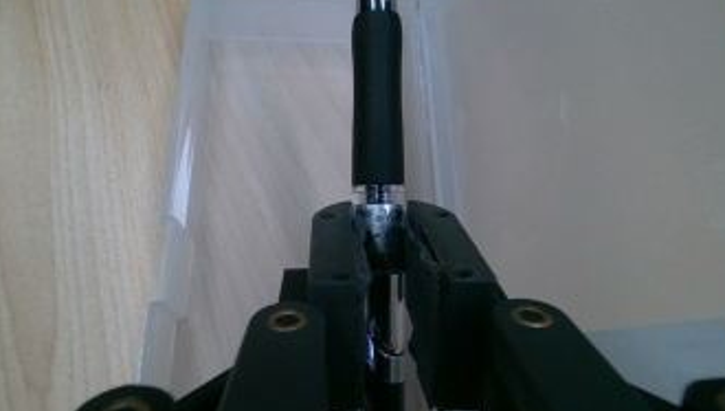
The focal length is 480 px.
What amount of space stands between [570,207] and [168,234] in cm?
12.5

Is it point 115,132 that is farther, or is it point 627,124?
point 627,124

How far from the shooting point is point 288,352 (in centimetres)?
6.2

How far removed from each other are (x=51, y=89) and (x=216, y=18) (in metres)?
0.059

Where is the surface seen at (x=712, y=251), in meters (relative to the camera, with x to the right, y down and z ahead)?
(0.111, 0.015, 0.156)

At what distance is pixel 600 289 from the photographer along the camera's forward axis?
0.482 ft

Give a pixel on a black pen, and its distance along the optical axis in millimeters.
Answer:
(376, 84), 105 millimeters

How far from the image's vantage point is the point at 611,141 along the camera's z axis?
0.166 metres

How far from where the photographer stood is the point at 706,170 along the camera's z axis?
0.547 ft

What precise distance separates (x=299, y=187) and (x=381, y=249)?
2.33 inches

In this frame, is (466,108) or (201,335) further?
(466,108)

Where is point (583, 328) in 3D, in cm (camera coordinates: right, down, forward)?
(6.4, 3.6, 14.1)

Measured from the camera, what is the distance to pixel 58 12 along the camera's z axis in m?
0.160

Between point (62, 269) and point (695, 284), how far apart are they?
0.617 ft

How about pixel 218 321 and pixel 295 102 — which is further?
pixel 295 102

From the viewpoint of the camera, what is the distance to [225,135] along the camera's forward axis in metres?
0.150

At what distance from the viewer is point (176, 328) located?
5.06 inches

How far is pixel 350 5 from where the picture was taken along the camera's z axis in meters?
0.175
